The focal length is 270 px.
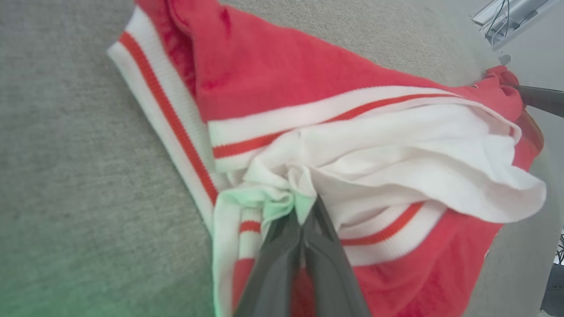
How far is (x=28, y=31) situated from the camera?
0.281 ft

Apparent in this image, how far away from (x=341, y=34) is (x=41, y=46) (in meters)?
0.138

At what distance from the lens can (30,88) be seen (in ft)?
0.264

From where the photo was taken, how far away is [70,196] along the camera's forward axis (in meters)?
0.075

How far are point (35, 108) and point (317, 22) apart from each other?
132 millimetres

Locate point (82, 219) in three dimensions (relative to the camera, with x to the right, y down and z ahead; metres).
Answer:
(-0.052, 0.016, 0.075)

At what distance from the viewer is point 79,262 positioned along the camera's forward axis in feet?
0.234

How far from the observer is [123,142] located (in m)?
0.085

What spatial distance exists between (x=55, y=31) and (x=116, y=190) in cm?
5.7

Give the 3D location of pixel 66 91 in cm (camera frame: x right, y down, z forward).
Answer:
(-6.4, -2.0, 8.4)

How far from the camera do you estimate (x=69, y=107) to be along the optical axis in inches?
3.26

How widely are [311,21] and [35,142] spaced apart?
0.132m

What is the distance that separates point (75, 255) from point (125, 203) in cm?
1.6

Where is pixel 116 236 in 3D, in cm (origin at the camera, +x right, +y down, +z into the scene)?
(-4.5, 2.1, 7.6)

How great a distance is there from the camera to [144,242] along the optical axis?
0.079 metres

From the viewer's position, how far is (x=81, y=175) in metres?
0.078

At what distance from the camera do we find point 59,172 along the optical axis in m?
0.076

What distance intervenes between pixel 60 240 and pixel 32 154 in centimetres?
2.5
